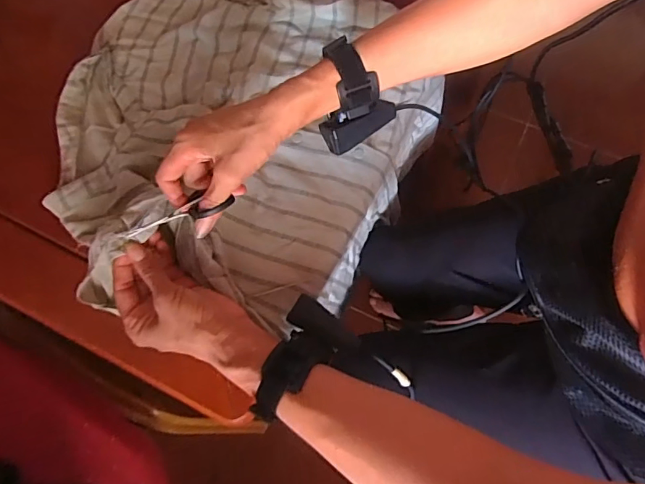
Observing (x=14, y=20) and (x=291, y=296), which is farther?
(x=14, y=20)

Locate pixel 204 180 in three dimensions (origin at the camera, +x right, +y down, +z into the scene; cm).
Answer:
(-10.8, -5.9, 43.8)

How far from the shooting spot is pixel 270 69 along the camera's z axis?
21.15 inches

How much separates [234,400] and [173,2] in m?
0.480

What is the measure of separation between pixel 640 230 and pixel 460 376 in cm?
24.1

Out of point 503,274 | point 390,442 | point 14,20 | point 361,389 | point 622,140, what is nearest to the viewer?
point 390,442

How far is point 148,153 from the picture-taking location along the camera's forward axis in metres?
0.513

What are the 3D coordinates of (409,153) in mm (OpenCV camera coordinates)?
(123, -126, 644)

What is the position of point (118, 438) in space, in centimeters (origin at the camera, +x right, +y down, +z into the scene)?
(-23.0, 22.1, 58.0)

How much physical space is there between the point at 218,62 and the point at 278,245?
0.783ft

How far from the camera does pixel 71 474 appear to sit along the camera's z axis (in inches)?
22.84

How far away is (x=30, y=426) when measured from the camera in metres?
0.605

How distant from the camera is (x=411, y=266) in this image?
0.556m

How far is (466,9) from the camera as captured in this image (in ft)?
1.141

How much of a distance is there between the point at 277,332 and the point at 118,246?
6.41 inches

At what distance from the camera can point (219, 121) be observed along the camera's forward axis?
0.384m

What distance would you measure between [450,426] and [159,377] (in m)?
0.274

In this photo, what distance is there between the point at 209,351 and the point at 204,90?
29.3cm

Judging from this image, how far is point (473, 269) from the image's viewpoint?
1.766ft

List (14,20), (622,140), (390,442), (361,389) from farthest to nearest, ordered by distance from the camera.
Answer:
1. (622,140)
2. (14,20)
3. (361,389)
4. (390,442)

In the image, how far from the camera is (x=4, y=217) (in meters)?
0.530

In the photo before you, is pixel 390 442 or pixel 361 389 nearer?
pixel 390 442

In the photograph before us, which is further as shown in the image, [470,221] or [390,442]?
[470,221]
